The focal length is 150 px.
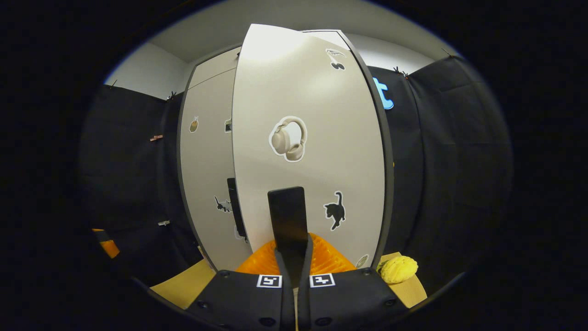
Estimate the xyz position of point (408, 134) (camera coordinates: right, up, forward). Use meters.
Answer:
(0.675, 0.232, 0.670)

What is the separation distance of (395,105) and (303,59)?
842 mm

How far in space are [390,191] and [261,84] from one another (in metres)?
0.248

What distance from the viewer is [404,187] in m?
0.684

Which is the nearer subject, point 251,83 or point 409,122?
point 251,83

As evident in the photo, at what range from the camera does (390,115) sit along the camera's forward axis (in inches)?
26.86

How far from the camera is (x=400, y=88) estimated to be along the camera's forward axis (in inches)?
26.88

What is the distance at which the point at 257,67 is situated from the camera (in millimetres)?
132

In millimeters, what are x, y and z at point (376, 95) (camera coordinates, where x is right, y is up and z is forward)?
(139, 142, 194)

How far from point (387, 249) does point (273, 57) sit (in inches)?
45.45

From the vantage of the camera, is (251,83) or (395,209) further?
(395,209)

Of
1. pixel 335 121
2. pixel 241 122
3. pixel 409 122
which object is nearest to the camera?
pixel 241 122

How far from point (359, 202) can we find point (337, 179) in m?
0.056

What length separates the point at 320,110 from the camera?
16.6 centimetres

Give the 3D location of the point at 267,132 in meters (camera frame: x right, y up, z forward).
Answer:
(-0.027, 0.041, 0.137)

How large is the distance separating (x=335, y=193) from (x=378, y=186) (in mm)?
81

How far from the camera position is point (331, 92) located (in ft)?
0.567

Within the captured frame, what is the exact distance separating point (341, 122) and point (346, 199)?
0.112 meters

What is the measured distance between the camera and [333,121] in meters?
0.172

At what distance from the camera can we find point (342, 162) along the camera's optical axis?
176mm

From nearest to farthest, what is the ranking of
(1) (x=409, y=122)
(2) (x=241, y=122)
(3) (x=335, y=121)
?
(2) (x=241, y=122), (3) (x=335, y=121), (1) (x=409, y=122)

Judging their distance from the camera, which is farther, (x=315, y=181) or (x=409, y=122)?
(x=409, y=122)

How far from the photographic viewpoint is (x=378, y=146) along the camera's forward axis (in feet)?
0.642
